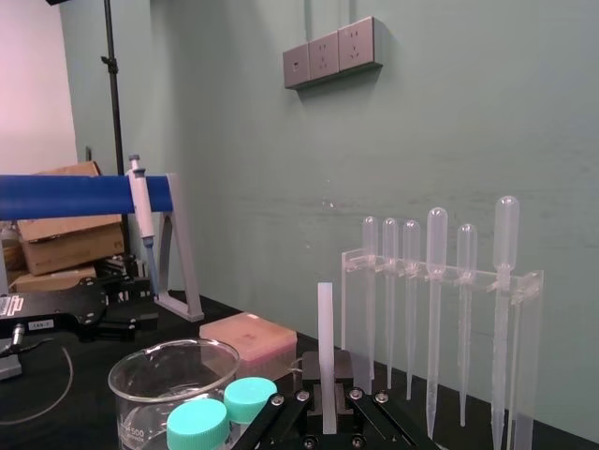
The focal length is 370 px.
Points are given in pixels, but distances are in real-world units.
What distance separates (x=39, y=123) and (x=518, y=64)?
265.0 centimetres

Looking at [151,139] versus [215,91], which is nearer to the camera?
[215,91]

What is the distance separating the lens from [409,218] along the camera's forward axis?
753 mm

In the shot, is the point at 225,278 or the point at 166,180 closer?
the point at 166,180

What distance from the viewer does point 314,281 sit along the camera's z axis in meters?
0.969

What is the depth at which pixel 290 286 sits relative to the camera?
3.399 feet

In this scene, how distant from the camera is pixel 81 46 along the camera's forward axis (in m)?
2.132

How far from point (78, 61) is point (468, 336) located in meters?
2.687

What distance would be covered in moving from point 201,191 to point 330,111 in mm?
644

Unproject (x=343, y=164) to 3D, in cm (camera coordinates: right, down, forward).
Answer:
(9.4, -15.4, 85.6)

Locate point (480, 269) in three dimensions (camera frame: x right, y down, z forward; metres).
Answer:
(0.320, 0.070, 0.662)

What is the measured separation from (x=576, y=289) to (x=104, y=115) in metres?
2.220

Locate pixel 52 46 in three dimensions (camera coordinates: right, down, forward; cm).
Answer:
(-158.1, -116.5, 230.6)

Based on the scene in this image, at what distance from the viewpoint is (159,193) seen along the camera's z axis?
2.234 feet

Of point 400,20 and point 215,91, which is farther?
point 215,91

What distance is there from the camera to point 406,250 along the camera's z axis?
30.4 centimetres

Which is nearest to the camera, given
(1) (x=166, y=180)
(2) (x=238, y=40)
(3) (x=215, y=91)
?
(1) (x=166, y=180)

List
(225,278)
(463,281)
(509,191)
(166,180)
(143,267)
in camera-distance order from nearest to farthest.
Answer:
1. (463,281)
2. (509,191)
3. (166,180)
4. (225,278)
5. (143,267)

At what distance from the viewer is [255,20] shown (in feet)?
3.322

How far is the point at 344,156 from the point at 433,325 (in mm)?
612

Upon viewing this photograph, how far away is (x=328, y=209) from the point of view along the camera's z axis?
0.907 m

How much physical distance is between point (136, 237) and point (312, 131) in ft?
4.183

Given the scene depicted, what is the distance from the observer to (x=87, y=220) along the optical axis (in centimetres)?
175.9
